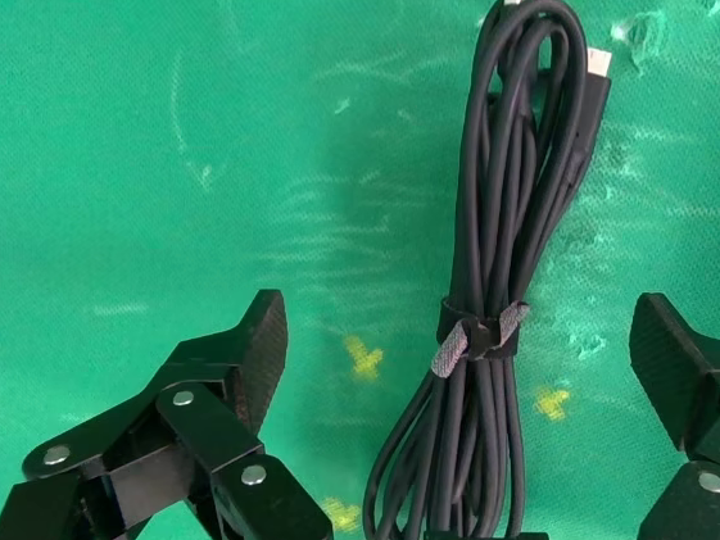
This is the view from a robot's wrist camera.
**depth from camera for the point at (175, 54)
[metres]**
0.172m

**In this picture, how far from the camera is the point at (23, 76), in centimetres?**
18.1cm

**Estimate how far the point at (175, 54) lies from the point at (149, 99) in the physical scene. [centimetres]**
1.6cm

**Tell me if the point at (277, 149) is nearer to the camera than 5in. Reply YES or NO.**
NO

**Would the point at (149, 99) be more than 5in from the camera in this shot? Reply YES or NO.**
YES

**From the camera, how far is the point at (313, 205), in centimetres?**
17.6cm

